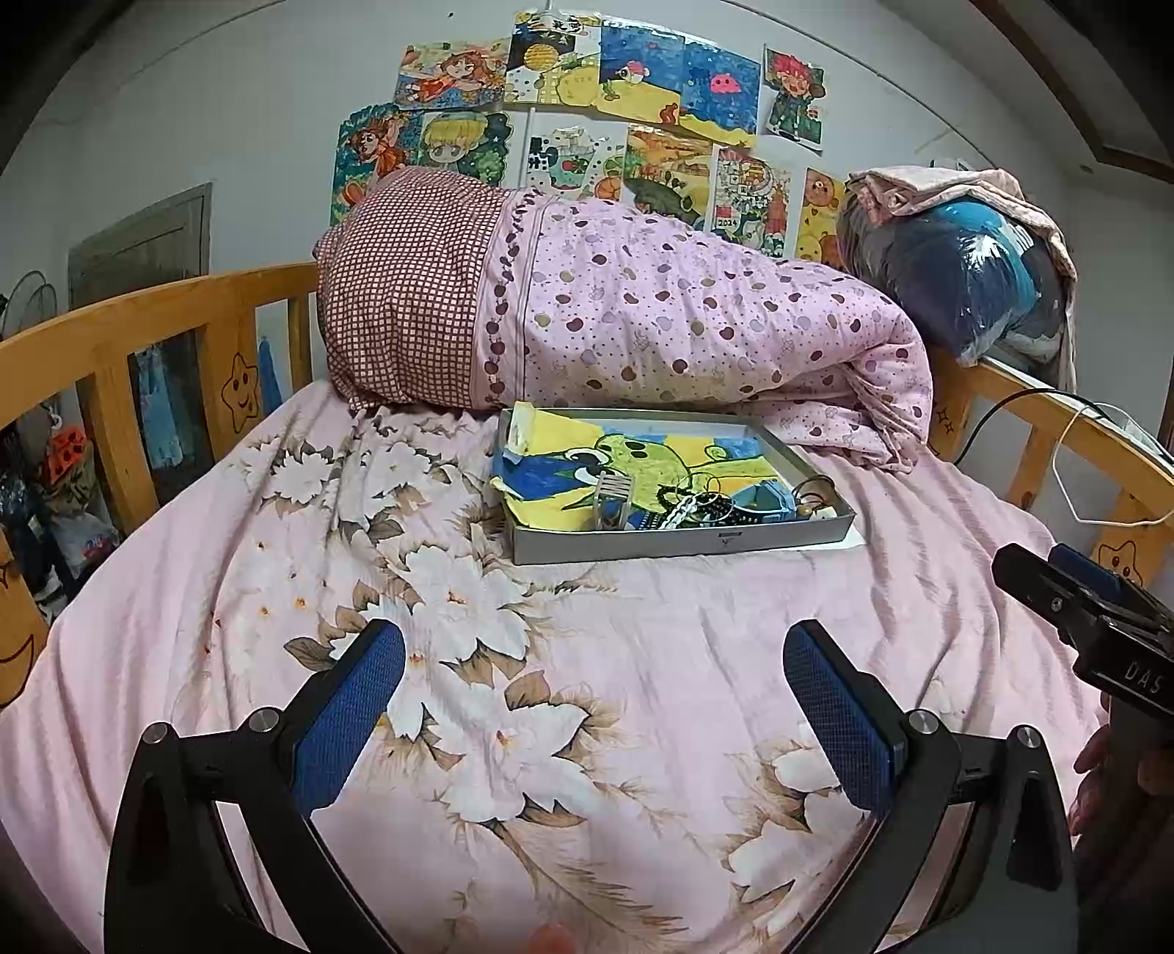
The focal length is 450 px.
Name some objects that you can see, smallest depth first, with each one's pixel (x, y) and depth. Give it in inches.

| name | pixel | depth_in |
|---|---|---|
| gray shallow box | [529, 545] | 13.4 |
| yellow blue drawing | [551, 486] | 18.0 |
| pink rolled quilt | [442, 287] | 19.8 |
| colorful wall drawing | [374, 141] | 33.2 |
| colorful wall drawing | [472, 144] | 35.8 |
| colorful wall drawing | [571, 161] | 38.6 |
| colorful wall drawing | [665, 173] | 40.4 |
| colorful wall drawing | [751, 198] | 42.8 |
| colorful wall drawing | [824, 194] | 42.9 |

